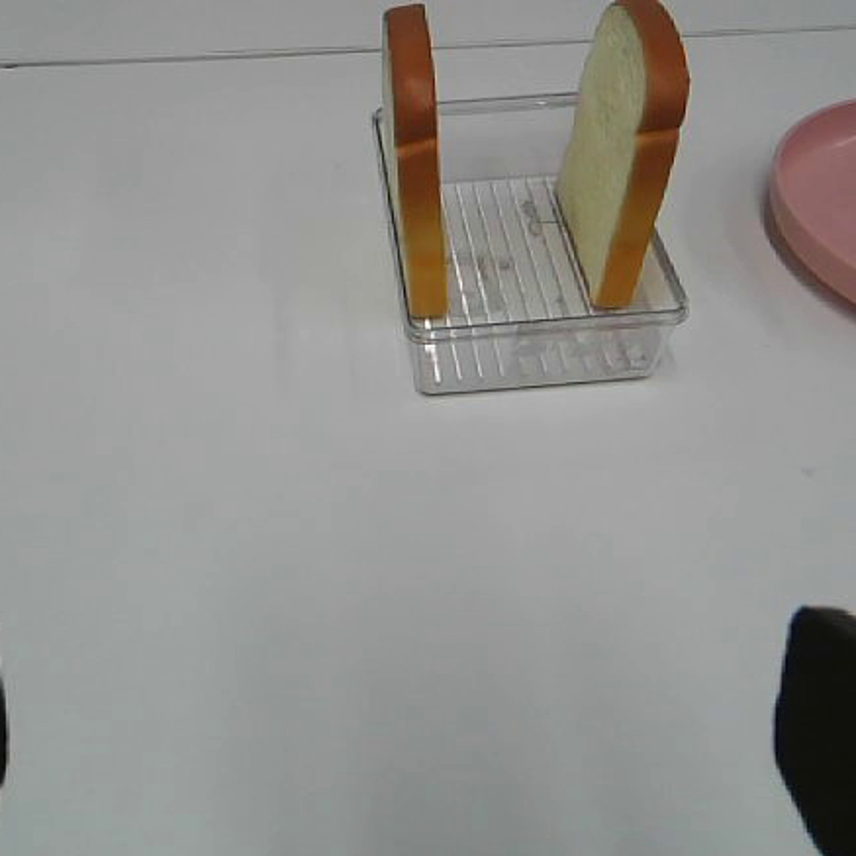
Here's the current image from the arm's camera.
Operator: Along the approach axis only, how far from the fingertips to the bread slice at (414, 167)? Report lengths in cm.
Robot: 36
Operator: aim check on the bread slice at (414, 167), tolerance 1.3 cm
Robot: No
